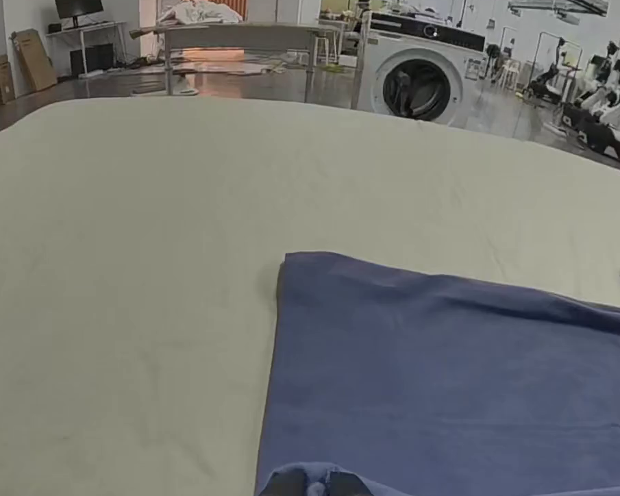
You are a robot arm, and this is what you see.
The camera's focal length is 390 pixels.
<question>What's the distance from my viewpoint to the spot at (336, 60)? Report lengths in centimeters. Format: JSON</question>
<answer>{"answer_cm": 563.4}</answer>
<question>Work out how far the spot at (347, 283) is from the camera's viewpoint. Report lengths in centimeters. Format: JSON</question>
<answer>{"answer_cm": 31.3}</answer>
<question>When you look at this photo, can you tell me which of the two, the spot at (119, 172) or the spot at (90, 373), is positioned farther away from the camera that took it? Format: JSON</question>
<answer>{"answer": "spot at (119, 172)"}</answer>
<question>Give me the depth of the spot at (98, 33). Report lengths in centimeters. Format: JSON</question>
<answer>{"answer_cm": 478.9}</answer>
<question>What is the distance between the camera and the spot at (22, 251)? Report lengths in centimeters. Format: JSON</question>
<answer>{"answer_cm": 33.6}</answer>
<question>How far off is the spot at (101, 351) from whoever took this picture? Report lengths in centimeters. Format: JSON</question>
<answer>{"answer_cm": 24.7}</answer>
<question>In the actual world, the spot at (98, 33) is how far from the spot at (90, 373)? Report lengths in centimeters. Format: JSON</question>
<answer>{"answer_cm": 641.2}</answer>
